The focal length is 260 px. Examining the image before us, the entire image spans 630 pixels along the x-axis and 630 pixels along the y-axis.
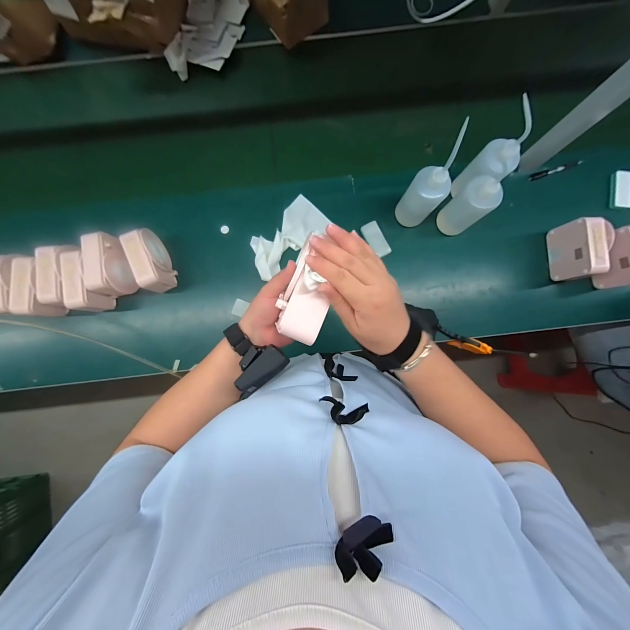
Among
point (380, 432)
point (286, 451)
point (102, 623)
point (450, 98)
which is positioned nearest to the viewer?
point (102, 623)

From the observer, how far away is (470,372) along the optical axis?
1.392m

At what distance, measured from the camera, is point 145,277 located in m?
0.566

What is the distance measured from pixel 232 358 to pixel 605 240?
2.561 ft

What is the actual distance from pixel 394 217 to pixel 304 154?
0.291m

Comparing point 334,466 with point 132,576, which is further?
point 334,466

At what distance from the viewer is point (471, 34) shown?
70.8cm

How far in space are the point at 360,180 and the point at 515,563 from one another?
2.315 ft

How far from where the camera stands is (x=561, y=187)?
668 mm

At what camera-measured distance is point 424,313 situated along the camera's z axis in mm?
650

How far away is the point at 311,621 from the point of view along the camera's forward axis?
0.147 meters

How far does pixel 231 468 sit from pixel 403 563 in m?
0.135

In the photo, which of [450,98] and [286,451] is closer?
[286,451]

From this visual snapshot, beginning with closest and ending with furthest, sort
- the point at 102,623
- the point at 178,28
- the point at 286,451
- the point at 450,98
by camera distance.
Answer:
the point at 102,623, the point at 286,451, the point at 178,28, the point at 450,98

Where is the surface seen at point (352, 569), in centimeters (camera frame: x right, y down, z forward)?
(2.2, 15.4, 16.0)

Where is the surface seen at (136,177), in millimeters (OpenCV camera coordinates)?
(-611, -471, 903)

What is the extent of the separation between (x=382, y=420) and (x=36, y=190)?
1535mm

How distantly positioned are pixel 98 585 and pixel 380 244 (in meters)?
0.659

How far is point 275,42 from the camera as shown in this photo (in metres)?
0.704

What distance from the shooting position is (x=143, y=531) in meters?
0.191

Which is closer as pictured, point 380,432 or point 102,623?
point 102,623

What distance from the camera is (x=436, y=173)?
499 mm

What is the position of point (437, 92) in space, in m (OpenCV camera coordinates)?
(0.369, -0.671, 0.798)
